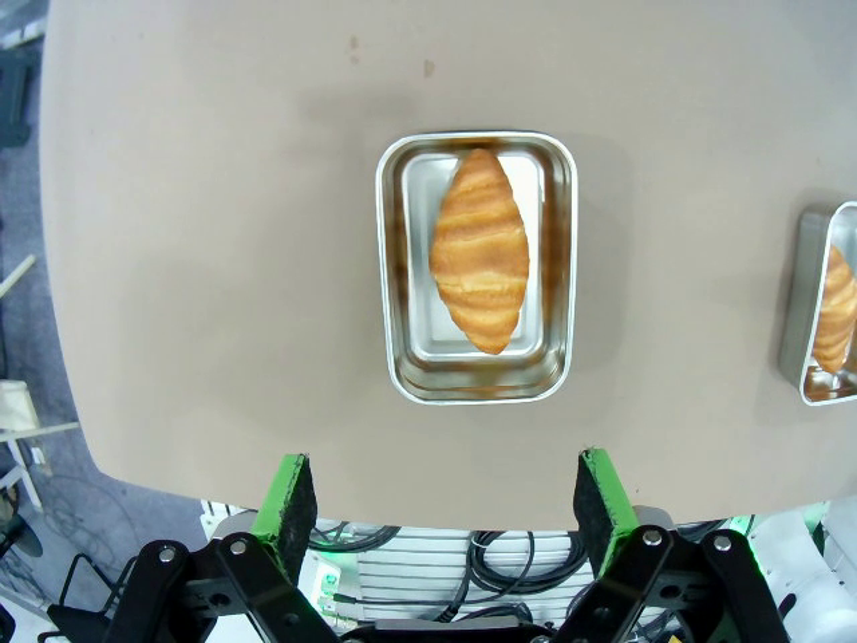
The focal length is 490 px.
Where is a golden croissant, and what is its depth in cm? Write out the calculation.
Position in the image: (480, 257)
Edges: (466, 334), (498, 161)
Size in pixels = sqrt((498 - 466)^2 + (334 - 161)^2) = 176 px
Actual size: about 12.3 cm
Depth = focal length * actual size / size in pixels = 490 * 12.3 / 176 = 34.2 cm
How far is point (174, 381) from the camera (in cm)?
41.0
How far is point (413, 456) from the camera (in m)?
0.425
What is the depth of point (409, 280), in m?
0.366
